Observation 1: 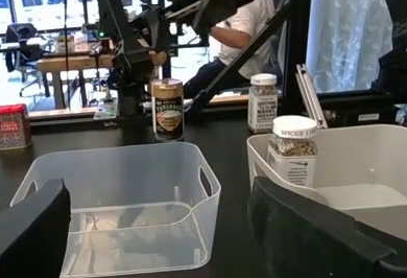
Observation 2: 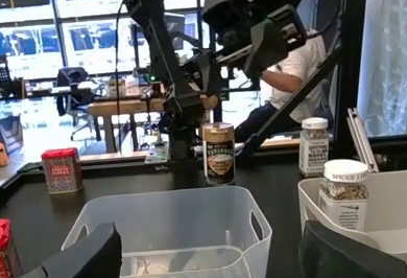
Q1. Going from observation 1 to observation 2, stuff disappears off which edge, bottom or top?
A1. bottom

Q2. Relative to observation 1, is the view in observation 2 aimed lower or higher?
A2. higher

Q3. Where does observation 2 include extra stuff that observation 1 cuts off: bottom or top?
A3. top

